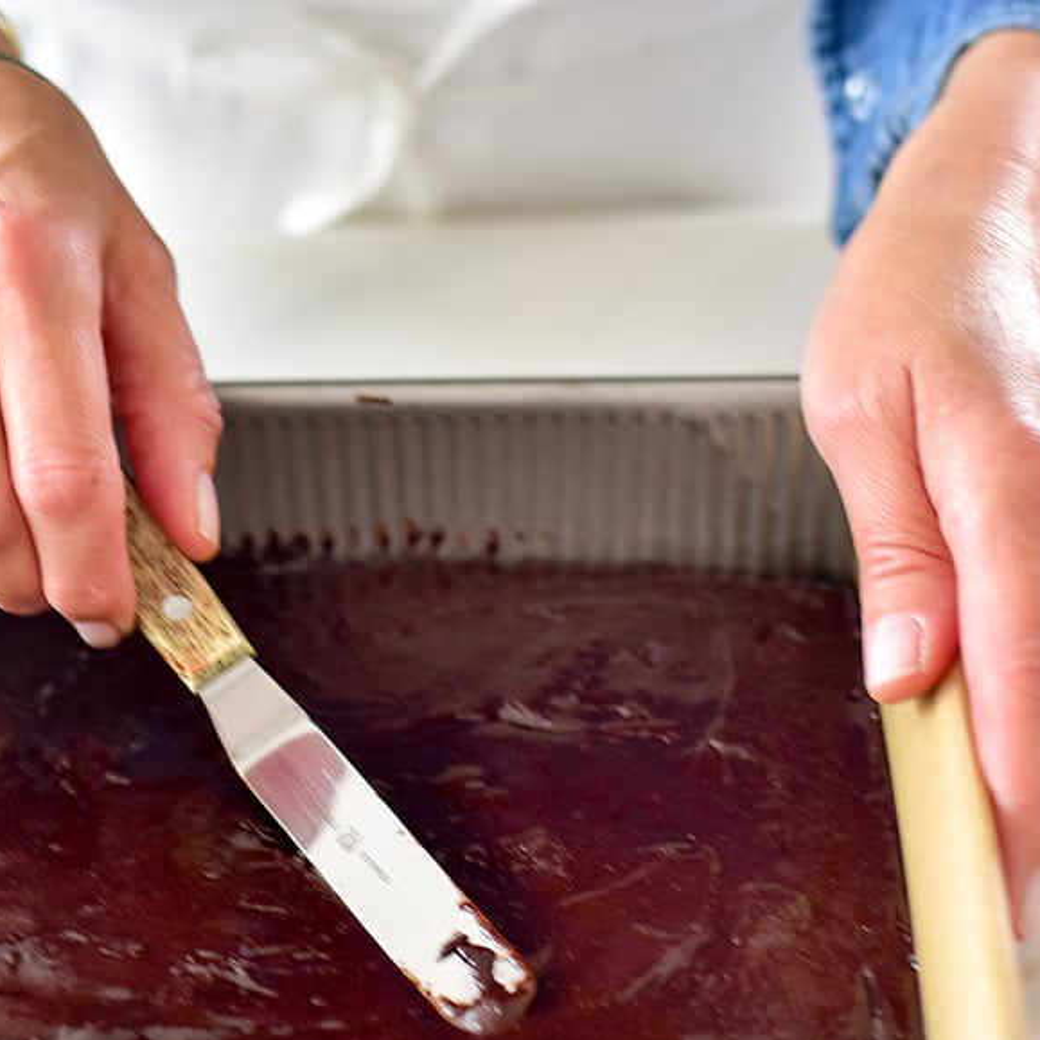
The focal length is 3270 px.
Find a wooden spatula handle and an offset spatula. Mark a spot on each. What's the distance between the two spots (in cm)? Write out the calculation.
Wooden spatula handle: pixel (178, 602), depth ≈ 64.0 cm
Offset spatula: pixel (324, 798), depth ≈ 62.3 cm
Offset in the image plane ≈ 4.7 cm
Depth offset = 64.0 - 62.3 = 1.7 cm
Distance = √(offset in the image plane² + depth offset²) = √(4.7² + 1.7²) = 5.0 cm
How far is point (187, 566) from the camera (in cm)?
64.2
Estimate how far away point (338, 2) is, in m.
0.76
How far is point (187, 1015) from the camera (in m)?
0.60
